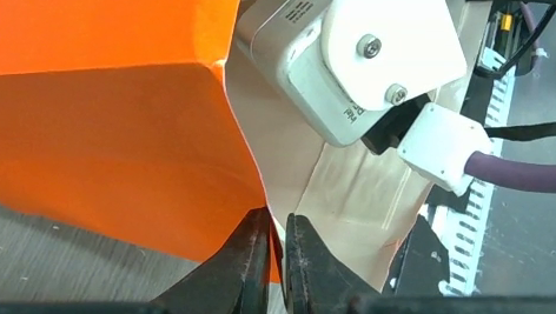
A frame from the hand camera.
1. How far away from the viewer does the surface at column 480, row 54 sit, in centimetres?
~46.6 cm
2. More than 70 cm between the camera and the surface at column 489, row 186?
No
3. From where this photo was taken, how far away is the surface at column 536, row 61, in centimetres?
~50.4 cm
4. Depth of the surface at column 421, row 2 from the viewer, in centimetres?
~11.9 cm
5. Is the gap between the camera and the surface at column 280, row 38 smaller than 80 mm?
No
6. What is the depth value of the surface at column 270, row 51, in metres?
~0.123 m
